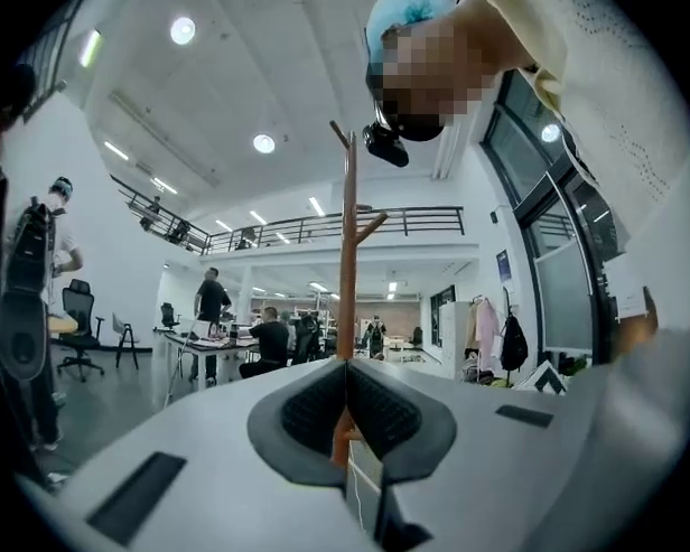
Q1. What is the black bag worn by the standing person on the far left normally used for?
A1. Carrying things on the back

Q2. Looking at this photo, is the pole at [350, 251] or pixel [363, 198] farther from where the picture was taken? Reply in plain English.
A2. That's pixel [363, 198].

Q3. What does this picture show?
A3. It shows a gripper's dark jaws around a branched brown pole in a busy, high-ceilinged workspace, with a person leaning over from the upper right.

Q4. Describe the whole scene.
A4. A wide fisheye view shows a large white indoor workspace with a railed upper level, ceiling lights and several people working or standing around. In the foreground, dark gripper jaws are around a brown wooden pole with short branches. A person wearing a blue head covering and a head-mounted device leans in from the upper right, and clothes hang by the windows on the right.

